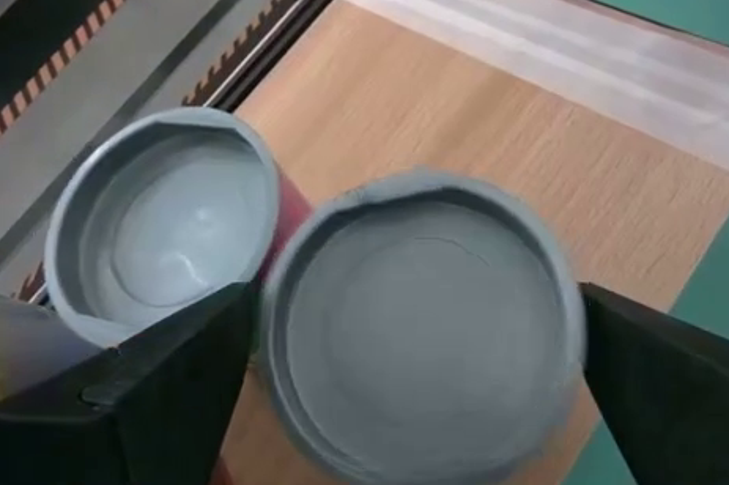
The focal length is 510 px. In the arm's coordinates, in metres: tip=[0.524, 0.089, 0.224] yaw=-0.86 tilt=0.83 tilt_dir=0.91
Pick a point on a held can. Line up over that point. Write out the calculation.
Held can: at (422, 329)
Spot straight below the gripper: (413, 304)
Offset right in the image ≈ 0.001 m
Offset up in the image ≈ -0.006 m
Image right, in the arm's axes = (cos(yaw), sin(yaw)) = (cos(-0.86), sin(-0.86)) = (0.652, -0.758)
Image up, in the arm's axes = (-sin(yaw), cos(yaw)) = (0.758, 0.652)
Move = offset right × image right + offset up × image up = 0.001 × (0.652, -0.758) + (-0.006) × (0.758, 0.652) = (-0.004, -0.005) m
Goal = tip + move = (0.524, 0.089) + (-0.004, -0.005) = (0.520, 0.084) m
Length of the move = √((-0.004)² + (-0.005)²) = 0.006 m
Lined up before moving (within 0.02 m)? 0.006 < 0.02, so yes
